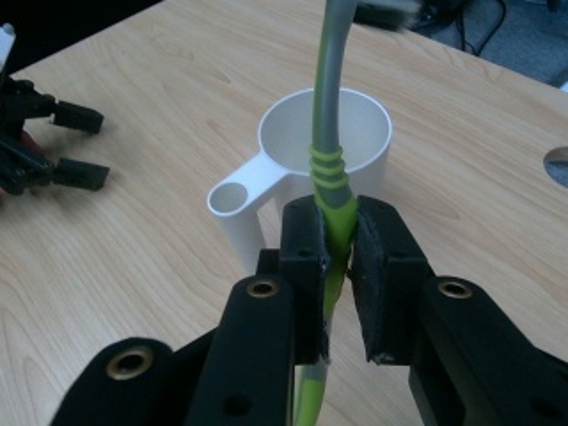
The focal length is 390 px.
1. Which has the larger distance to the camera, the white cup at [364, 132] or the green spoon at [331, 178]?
The white cup.
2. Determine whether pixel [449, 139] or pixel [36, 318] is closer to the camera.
Pixel [36, 318].
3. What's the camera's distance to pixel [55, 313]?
278 millimetres.
